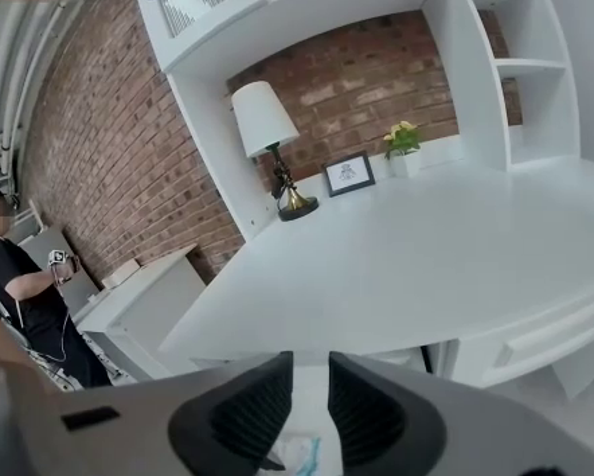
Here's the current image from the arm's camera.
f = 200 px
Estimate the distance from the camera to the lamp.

about 49.3 centimetres

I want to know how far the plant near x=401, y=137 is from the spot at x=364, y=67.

about 30.2 centimetres

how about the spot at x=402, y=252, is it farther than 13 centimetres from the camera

yes

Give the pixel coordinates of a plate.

No plate in view, so I can't say.

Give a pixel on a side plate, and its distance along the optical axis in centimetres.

No side plate in view, so I can't say.

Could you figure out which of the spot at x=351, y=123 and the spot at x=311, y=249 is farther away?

the spot at x=351, y=123

